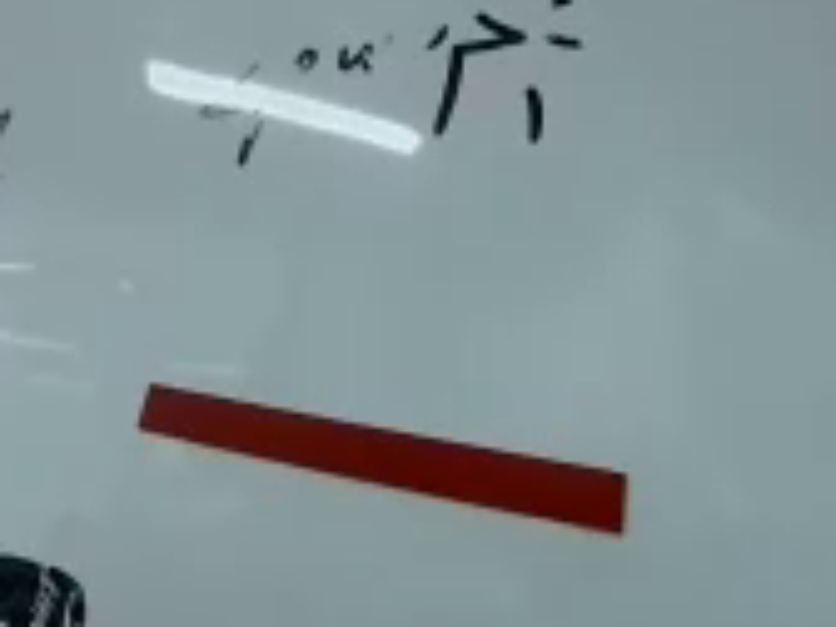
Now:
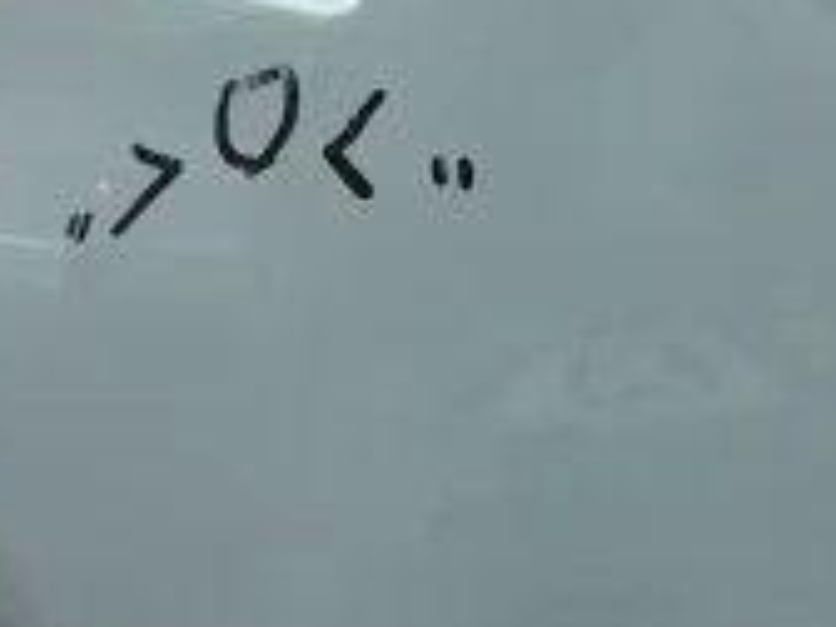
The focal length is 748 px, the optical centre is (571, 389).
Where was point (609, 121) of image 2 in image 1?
out of view
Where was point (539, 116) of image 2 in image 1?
out of view
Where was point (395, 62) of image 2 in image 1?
out of view
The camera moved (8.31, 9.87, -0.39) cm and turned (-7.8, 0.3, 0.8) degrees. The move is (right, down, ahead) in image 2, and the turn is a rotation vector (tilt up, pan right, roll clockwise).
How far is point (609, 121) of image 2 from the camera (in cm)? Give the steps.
In image 1: out of view, so can't triangulate
Depth by eye: about 11.1 cm
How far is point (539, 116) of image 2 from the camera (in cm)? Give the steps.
In image 1: out of view, so can't triangulate
Depth by eye: about 11.3 cm
